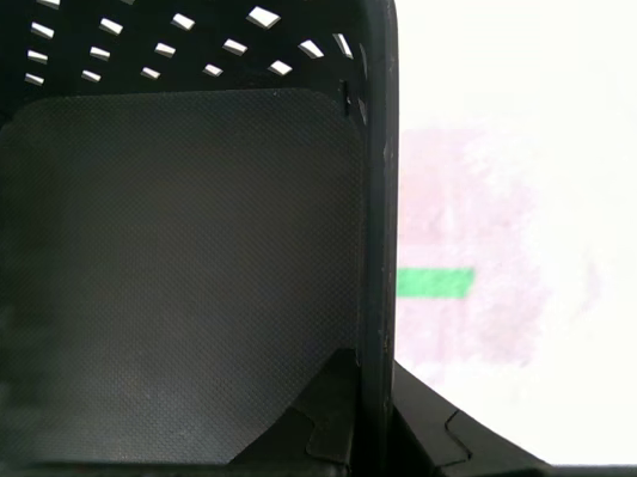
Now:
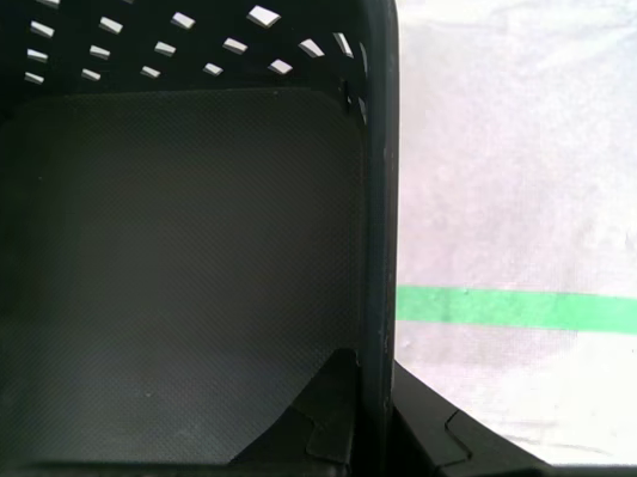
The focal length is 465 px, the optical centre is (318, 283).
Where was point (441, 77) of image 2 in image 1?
hidden
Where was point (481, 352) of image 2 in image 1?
hidden
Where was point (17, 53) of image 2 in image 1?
moved
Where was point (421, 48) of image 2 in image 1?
hidden
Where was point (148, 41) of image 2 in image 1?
moved
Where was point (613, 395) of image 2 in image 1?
[427, 348]
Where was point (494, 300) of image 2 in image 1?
hidden
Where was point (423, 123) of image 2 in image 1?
hidden
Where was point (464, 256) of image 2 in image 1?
hidden
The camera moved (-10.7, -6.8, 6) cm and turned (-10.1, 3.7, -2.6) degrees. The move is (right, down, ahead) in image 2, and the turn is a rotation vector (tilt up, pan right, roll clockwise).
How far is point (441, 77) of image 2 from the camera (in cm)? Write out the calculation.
Same point in image 1: hidden, so can't triangulate
Depth by eye ≈ 25.2 cm
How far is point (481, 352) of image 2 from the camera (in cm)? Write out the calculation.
Same point in image 1: hidden, so can't triangulate
Depth by eye ≈ 25.1 cm
